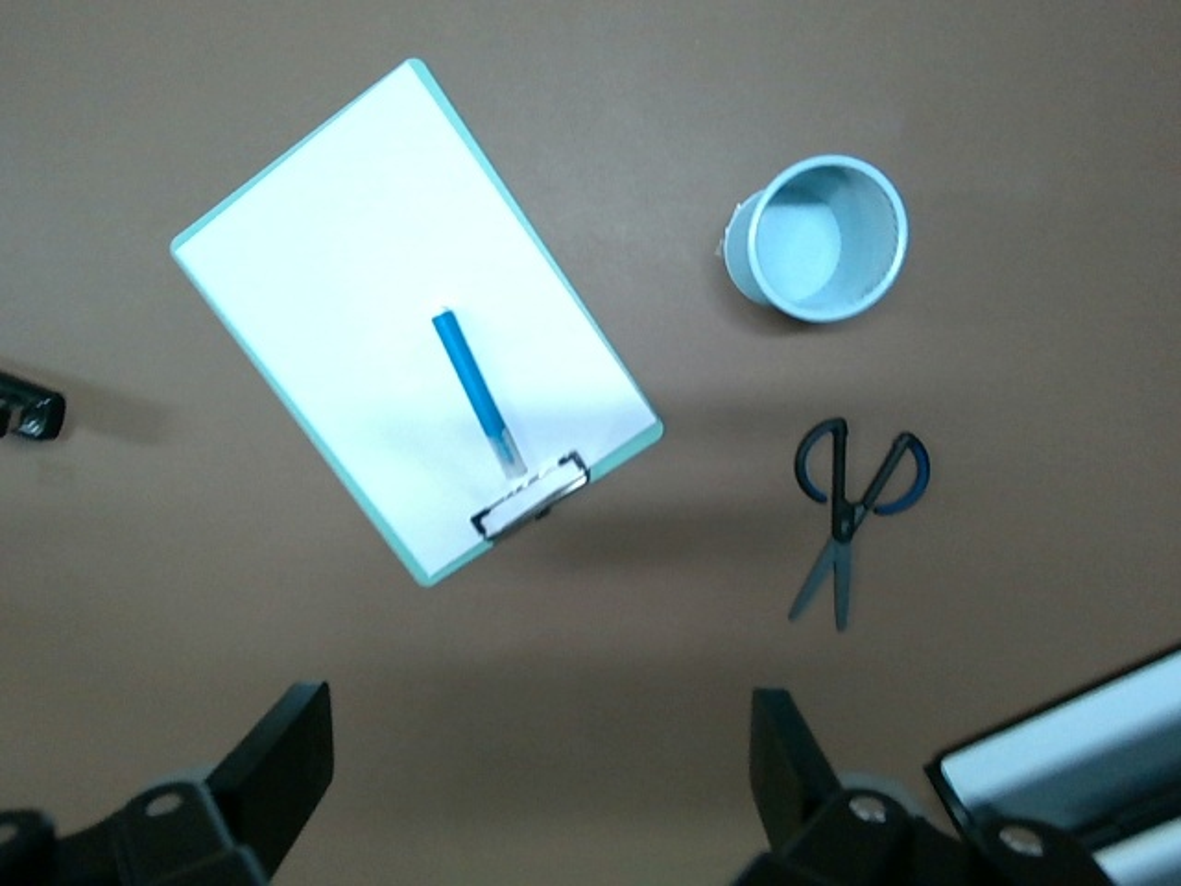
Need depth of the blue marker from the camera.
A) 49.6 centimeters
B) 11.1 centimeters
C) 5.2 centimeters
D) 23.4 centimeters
A)
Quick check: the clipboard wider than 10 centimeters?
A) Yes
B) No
A)
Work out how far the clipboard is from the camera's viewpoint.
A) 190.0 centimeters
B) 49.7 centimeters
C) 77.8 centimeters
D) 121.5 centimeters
B)
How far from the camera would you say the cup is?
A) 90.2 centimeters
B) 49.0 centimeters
B)
